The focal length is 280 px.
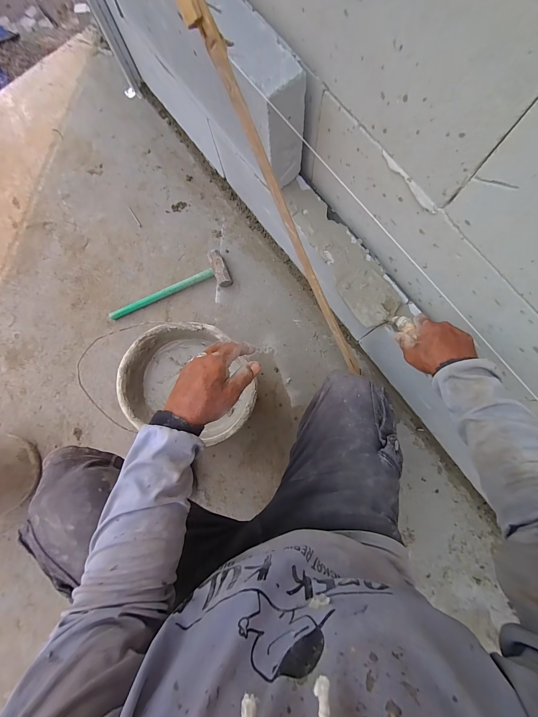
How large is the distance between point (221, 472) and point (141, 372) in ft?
1.095

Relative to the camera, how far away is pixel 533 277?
0.349 m

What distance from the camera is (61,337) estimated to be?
0.835m

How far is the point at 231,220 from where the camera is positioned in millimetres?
845

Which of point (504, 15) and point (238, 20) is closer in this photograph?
point (504, 15)

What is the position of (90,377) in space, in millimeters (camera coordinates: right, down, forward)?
(-506, 53, 796)

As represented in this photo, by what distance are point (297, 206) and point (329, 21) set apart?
0.259 metres

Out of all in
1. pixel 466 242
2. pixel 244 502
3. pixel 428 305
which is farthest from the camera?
pixel 244 502

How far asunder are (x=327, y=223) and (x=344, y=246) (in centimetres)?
6.5

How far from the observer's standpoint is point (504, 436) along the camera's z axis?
31.8 cm

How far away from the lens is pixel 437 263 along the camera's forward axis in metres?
0.465

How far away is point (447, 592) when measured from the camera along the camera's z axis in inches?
26.48

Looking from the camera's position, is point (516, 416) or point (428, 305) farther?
point (428, 305)

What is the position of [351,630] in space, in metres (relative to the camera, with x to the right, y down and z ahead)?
(0.060, 0.197, 0.203)

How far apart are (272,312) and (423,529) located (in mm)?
681

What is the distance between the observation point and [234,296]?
81.0 centimetres

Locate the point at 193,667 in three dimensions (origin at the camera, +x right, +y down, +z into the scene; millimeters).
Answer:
(-50, 208, 189)

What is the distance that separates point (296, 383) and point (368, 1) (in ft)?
2.143

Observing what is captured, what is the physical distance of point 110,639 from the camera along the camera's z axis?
23.4 cm

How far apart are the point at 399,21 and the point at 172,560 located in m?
0.622

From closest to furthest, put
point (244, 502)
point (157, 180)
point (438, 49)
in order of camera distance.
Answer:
point (438, 49)
point (244, 502)
point (157, 180)

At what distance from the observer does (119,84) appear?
36.80 inches

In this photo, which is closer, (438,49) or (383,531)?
(438,49)
